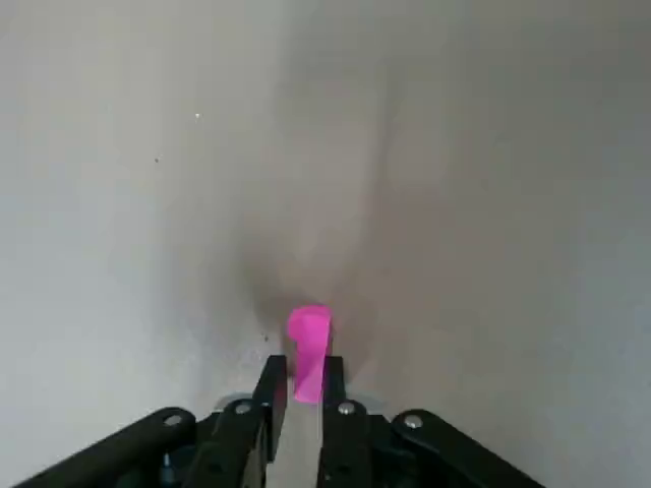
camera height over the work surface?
15.7cm.
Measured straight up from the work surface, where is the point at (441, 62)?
0.0cm.
